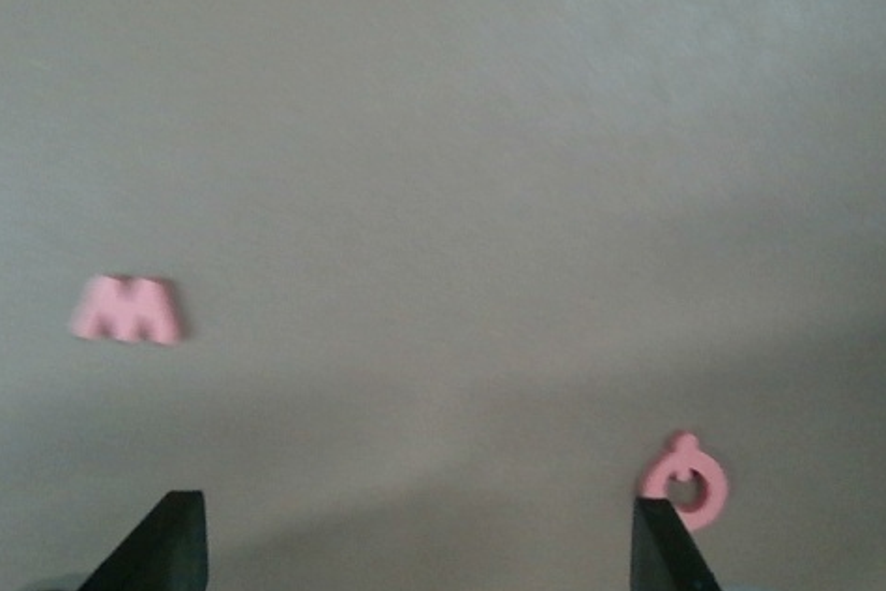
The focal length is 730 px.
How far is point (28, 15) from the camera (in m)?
0.261
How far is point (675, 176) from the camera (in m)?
0.278
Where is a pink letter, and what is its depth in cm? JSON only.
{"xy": [129, 307], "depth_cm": 26.1}
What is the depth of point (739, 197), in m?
0.280
